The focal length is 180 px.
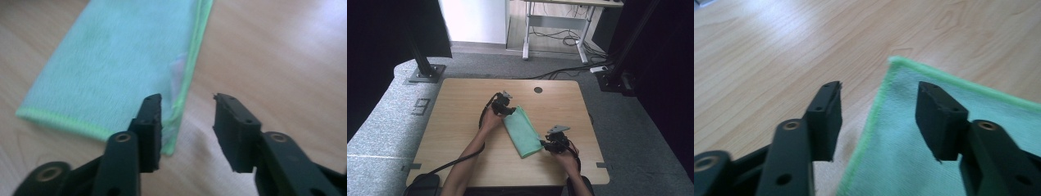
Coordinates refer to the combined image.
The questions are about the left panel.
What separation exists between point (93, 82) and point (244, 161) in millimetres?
131

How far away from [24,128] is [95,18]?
12.0 centimetres

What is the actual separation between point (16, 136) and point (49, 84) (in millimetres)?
46

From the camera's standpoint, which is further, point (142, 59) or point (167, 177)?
point (142, 59)

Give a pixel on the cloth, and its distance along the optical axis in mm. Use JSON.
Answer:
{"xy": [113, 52], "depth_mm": 165}

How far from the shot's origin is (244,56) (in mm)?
166

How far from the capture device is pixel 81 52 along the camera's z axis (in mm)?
164

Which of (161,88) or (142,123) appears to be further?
(161,88)

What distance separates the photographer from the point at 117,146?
0.064 metres

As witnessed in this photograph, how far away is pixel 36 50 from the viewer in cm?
16.9

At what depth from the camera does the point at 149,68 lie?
15.9cm

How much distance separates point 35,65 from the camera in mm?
162

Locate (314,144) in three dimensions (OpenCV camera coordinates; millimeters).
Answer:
(106, 35, 132)

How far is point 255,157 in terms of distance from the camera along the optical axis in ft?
0.239

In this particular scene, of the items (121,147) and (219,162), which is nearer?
(121,147)

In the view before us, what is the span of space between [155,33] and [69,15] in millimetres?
99

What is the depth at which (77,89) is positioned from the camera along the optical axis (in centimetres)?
14.9

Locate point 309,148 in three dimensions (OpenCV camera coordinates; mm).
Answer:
(101, 38, 131)
